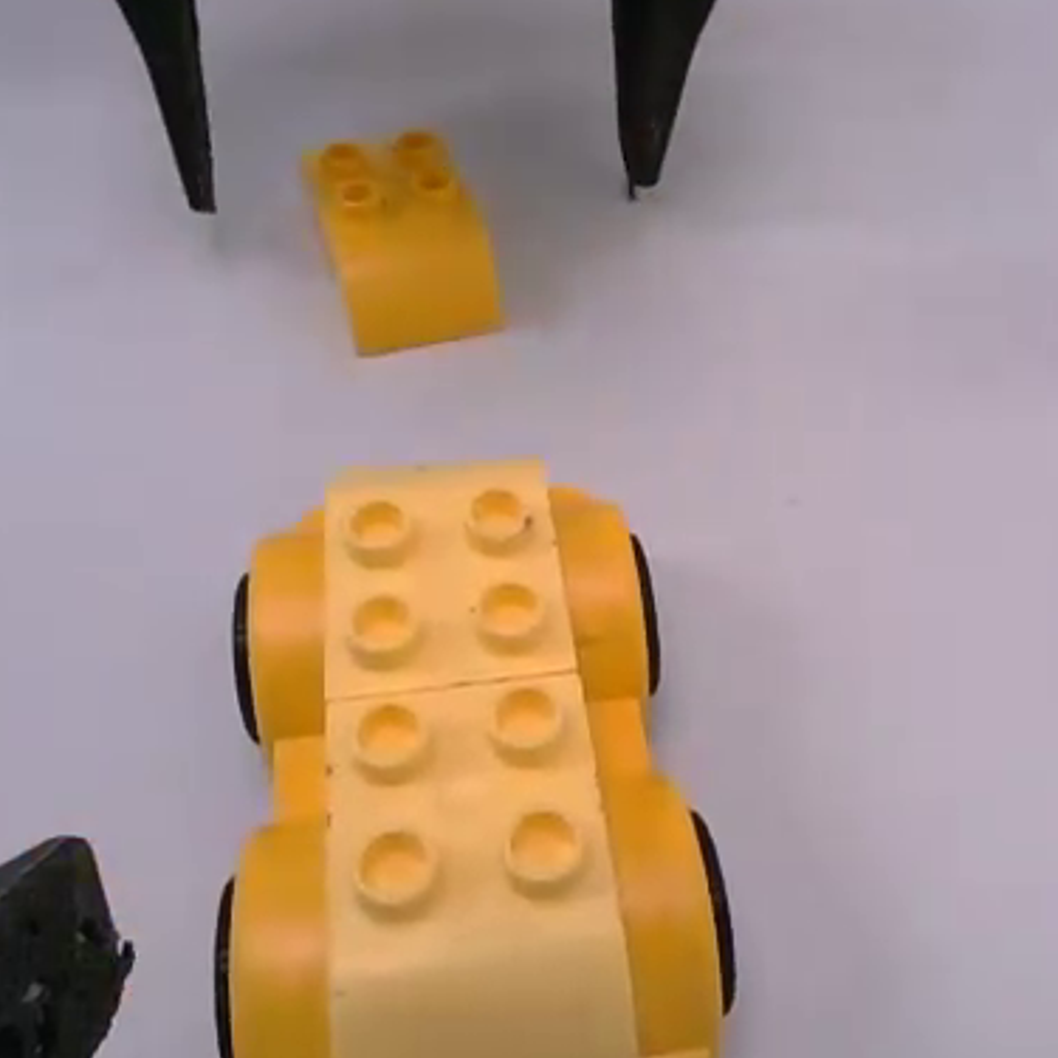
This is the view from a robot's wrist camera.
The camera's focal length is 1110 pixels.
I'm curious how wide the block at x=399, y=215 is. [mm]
32
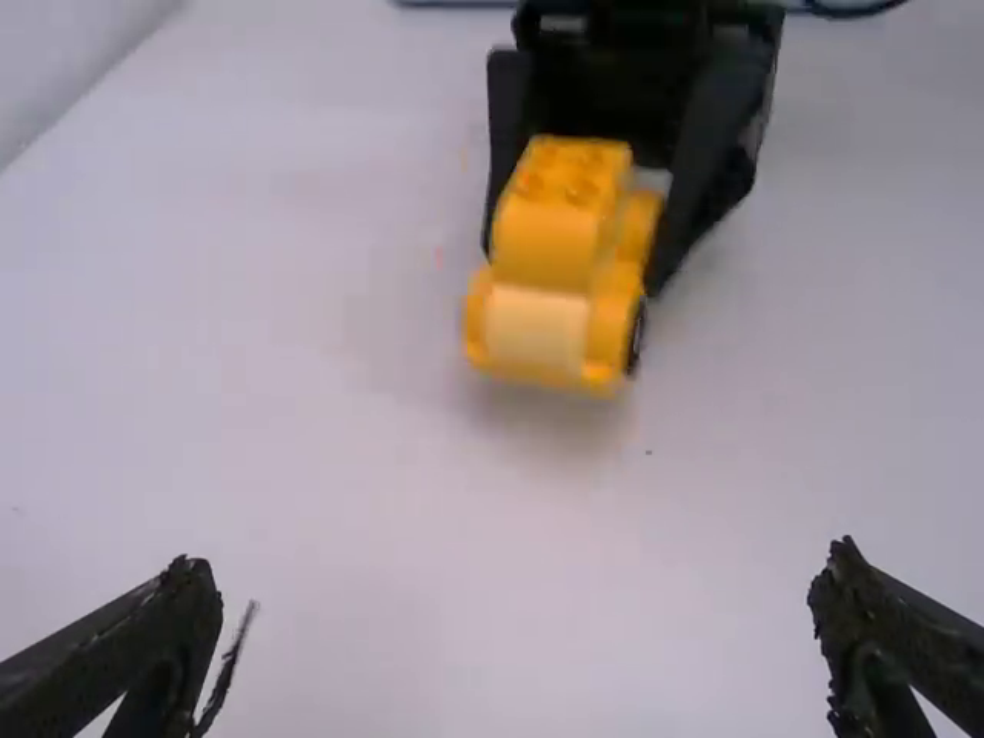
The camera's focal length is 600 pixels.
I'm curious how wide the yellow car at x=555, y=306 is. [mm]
49
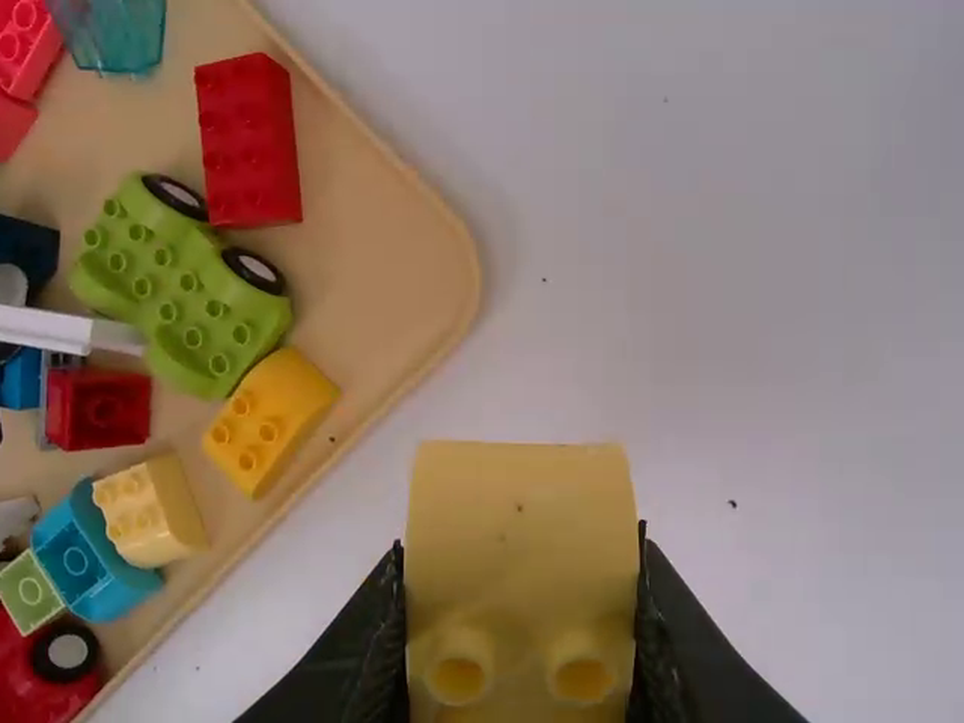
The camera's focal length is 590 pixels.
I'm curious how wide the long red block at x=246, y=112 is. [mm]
36
